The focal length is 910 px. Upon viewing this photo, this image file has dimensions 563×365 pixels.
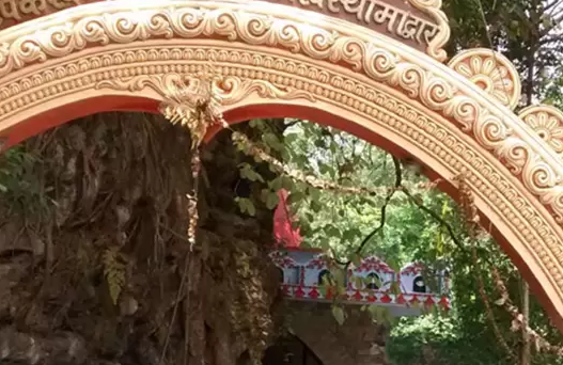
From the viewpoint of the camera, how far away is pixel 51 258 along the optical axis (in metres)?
6.65

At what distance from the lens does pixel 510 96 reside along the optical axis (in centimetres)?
324

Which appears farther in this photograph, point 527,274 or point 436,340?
point 436,340

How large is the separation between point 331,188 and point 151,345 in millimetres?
5579

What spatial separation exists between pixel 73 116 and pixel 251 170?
2690 mm

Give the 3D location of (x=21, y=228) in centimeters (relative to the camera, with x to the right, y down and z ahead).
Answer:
(-181, 32, 622)

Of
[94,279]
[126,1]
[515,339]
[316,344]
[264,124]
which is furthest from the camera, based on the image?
[316,344]

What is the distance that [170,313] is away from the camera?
27.0ft

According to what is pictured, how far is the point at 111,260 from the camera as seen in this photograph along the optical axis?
23.0 feet

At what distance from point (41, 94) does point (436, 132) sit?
137 centimetres

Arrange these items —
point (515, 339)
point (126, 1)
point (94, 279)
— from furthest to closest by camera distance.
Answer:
point (515, 339) > point (94, 279) > point (126, 1)

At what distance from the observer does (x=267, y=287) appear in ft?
32.9

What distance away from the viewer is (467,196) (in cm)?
316

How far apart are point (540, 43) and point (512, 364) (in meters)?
4.62

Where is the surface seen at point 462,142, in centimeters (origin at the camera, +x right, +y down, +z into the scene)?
(61, -13, 318)

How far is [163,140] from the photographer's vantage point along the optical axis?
6.66 metres

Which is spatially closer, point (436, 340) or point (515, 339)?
point (515, 339)

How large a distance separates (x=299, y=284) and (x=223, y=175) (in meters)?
4.66

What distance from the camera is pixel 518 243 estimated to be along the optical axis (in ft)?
10.4

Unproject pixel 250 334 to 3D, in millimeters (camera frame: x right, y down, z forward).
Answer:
(-314, 1547, 9166)

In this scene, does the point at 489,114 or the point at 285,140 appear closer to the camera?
the point at 489,114

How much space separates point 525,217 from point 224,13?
4.07 ft

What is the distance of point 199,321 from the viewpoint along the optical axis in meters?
8.46
